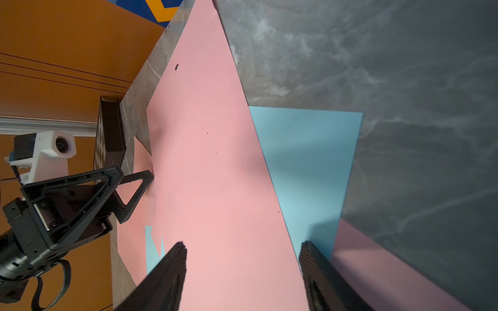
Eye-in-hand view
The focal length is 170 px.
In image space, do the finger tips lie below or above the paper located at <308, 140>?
below
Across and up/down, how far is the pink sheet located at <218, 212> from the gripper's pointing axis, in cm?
2.4 cm left and 2.8 cm down
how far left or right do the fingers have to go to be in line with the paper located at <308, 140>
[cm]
3.6 cm right
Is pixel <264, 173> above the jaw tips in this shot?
yes
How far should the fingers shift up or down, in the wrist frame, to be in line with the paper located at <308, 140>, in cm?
4.9 cm up
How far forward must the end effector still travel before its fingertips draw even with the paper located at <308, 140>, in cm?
roughly 2.7 cm
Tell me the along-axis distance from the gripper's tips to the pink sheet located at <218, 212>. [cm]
roughly 5.5 cm
